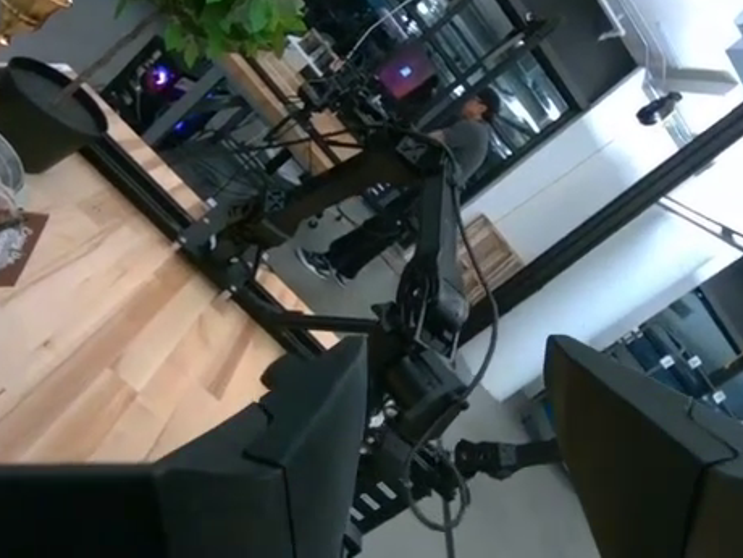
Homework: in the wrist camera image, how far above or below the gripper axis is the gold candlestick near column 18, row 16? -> A correction of 91 millimeters up.
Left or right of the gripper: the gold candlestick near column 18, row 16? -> Pretty sure it's left.
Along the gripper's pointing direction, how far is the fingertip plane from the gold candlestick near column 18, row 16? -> Approx. 233 millimeters.
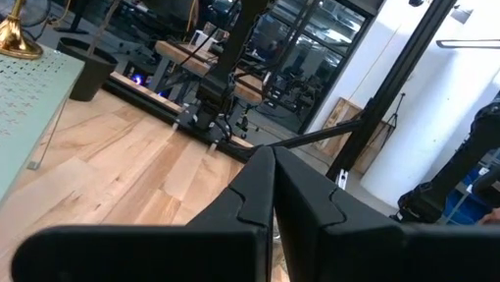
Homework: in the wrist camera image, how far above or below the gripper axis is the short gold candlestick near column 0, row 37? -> A correction of 16 millimeters up.
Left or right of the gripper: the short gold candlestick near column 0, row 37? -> Pretty sure it's left.
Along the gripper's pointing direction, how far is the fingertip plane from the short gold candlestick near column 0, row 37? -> Approx. 201 millimeters.
